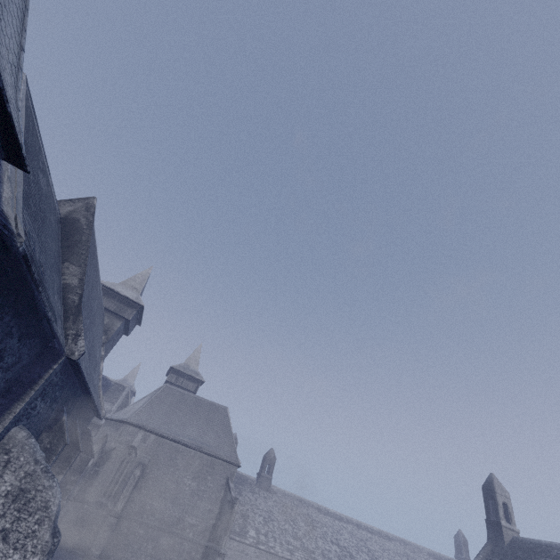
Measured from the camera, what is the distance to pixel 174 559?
63.7ft

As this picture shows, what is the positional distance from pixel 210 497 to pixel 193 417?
6594mm

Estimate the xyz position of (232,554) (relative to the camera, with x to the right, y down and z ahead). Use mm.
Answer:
(-4833, 28195, 29133)

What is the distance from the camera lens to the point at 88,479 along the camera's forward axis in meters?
20.3

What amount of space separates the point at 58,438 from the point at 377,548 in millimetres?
46307

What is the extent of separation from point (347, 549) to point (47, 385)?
43.4m

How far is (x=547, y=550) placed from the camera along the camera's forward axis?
1896 centimetres

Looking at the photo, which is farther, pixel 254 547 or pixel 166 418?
pixel 254 547

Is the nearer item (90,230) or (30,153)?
(30,153)

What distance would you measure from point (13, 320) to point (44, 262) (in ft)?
5.56

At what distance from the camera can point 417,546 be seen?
141 ft

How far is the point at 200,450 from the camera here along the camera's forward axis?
23440mm

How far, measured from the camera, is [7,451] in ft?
28.0

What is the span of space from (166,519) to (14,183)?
80.1ft

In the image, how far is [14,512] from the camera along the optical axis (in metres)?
7.94

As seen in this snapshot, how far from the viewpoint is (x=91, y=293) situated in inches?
589

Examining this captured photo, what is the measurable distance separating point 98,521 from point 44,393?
16638 mm

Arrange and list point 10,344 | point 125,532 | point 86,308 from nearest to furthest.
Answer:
point 10,344, point 86,308, point 125,532

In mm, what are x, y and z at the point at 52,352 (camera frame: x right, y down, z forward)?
(-7814, 2493, 9839)

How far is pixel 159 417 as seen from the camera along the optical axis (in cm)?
2499

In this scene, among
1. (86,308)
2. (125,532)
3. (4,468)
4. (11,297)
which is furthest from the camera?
(125,532)

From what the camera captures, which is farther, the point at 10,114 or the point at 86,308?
the point at 86,308

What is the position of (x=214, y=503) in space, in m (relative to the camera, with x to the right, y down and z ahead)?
(-5.05, 17.19, 21.82)
